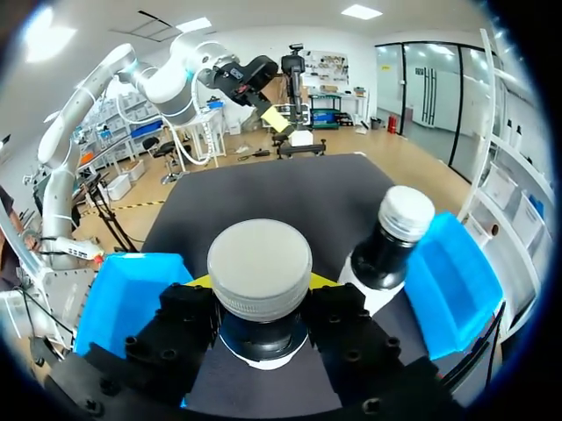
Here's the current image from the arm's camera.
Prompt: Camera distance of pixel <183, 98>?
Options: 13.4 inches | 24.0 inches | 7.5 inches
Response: 13.4 inches

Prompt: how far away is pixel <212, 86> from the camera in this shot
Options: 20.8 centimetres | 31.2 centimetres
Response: 31.2 centimetres

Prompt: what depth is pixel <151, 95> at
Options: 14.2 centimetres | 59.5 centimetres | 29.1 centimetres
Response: 29.1 centimetres

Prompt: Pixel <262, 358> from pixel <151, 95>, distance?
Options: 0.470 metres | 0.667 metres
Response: 0.470 metres

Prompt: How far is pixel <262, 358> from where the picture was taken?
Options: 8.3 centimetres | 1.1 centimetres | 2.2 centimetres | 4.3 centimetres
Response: 8.3 centimetres

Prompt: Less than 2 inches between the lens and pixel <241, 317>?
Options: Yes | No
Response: No

